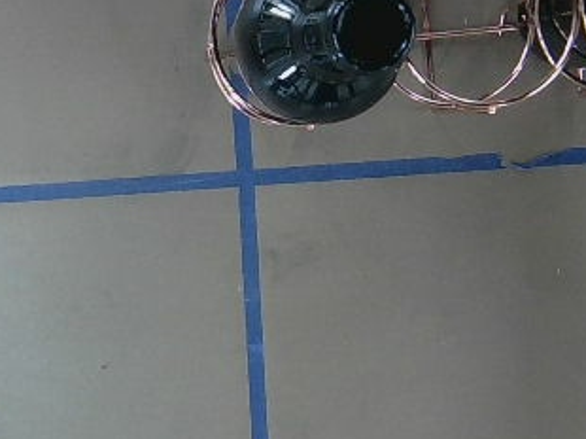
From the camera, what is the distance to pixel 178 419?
1.745 ft

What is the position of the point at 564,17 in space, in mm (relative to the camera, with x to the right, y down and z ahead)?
(138, -104, 462)

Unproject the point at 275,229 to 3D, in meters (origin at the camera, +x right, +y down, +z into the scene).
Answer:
(-0.011, 0.006, 0.525)

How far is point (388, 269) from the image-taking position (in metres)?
0.53

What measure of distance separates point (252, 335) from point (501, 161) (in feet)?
0.59

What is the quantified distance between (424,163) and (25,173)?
23.7cm

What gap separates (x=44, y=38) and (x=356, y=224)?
0.21 meters

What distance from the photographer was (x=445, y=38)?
1.707ft

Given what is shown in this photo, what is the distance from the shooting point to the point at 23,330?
0.52 metres

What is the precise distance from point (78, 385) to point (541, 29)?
0.33 m

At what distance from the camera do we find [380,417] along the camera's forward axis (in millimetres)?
544

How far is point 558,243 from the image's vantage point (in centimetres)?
54.3

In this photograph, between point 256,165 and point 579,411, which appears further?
point 579,411

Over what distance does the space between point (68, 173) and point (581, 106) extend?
0.31 metres

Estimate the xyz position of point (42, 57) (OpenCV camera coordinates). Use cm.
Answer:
(-14.7, -9.5, 50.0)

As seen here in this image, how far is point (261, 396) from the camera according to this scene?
21.08 inches

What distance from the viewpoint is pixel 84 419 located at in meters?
0.53

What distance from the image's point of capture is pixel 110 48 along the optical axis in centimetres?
50.3

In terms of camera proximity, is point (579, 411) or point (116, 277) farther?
point (579, 411)

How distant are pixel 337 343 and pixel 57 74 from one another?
23.2cm
